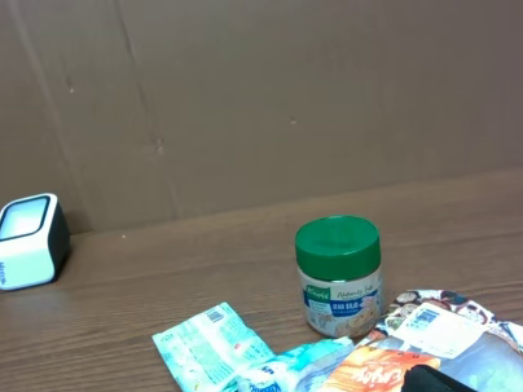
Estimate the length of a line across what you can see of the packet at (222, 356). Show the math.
Real span ≈ 7.1 cm
Edges: (179, 384), (257, 335)
Span in the image = √((257 − 179)² + (384 − 335)²) = 92 px
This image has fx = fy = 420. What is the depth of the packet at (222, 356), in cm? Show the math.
Depth = focal length × real span / span in the image = 420 × 7.1 / 92 = 32.4 cm
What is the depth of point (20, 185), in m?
0.68
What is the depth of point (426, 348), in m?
0.29
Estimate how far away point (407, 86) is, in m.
0.53
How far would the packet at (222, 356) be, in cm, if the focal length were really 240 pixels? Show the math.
Depth = focal length × real span / span in the image = 240 × 7.1 / 92 = 18.5 cm
